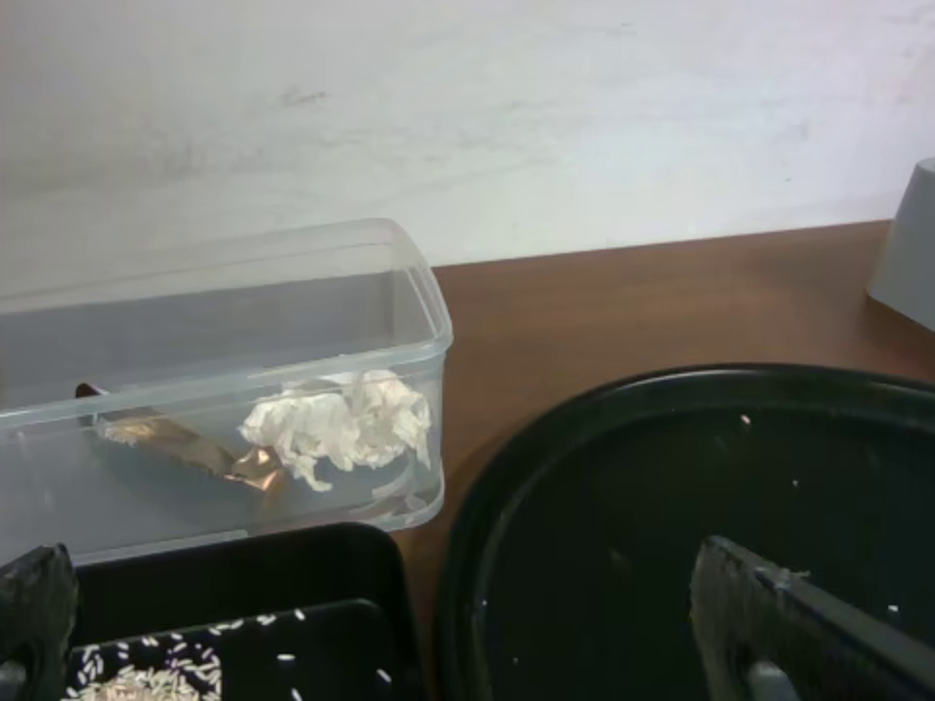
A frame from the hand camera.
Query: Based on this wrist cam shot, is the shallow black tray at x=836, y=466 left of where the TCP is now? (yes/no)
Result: No
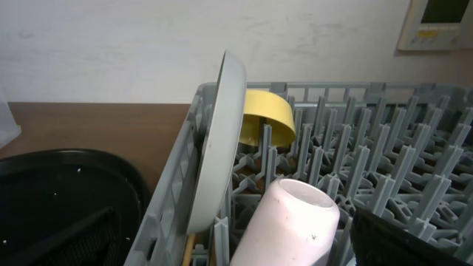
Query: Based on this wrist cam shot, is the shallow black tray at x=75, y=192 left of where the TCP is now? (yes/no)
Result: Yes
